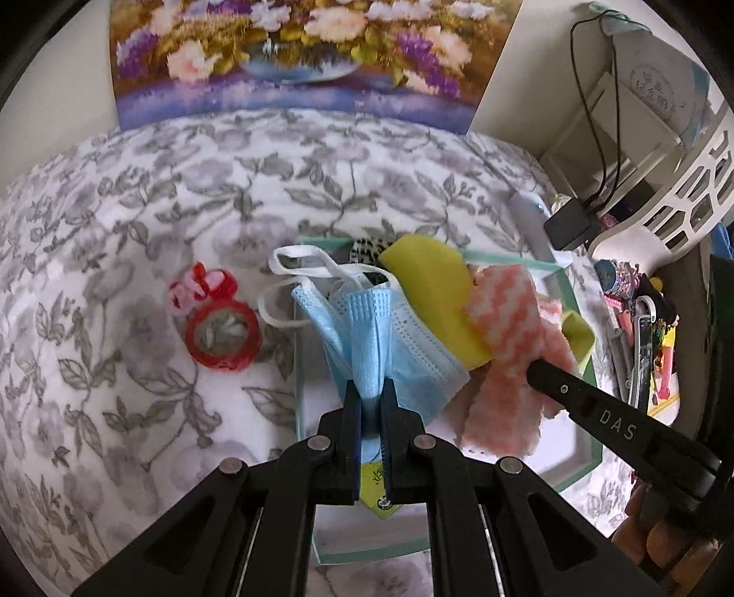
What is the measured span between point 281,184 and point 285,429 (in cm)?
23.3

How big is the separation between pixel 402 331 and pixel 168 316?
0.187m

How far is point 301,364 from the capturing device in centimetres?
20.1

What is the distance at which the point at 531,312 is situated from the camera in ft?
0.522

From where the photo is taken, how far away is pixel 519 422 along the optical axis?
0.528 ft

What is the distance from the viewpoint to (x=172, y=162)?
24.8 cm

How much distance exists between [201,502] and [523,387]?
0.183 meters

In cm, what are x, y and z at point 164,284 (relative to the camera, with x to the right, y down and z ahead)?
(-17.5, -2.7, 19.8)

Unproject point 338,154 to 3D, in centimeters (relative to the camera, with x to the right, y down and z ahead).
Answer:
(-3.2, -19.1, 29.6)

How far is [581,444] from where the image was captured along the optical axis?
0.221 metres

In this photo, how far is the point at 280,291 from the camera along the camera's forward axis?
22.0 centimetres

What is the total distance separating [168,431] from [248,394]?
0.244 ft

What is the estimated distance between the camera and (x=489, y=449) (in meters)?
0.178

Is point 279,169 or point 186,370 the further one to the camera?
point 279,169

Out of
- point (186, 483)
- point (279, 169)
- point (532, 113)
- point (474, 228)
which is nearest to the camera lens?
point (186, 483)

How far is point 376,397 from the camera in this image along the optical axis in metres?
0.110

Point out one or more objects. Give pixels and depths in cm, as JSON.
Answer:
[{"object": "blue face mask", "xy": [367, 330], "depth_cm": 11.3}, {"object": "grey floral tablecloth", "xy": [137, 229], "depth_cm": 20.9}]

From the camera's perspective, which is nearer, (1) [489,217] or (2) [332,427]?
(2) [332,427]
